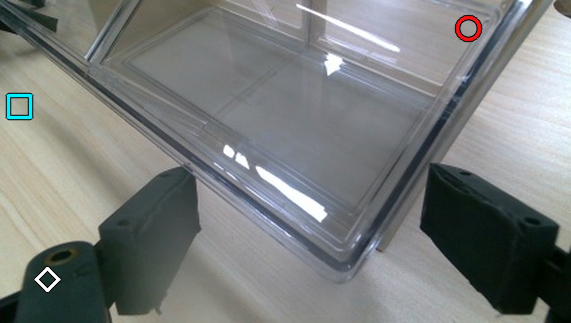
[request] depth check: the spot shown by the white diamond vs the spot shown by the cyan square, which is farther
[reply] The farther one is the spot shown by the cyan square.
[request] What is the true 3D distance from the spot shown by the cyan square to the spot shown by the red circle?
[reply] 15.2 in
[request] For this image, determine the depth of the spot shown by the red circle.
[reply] Its depth is about 10.4 in.
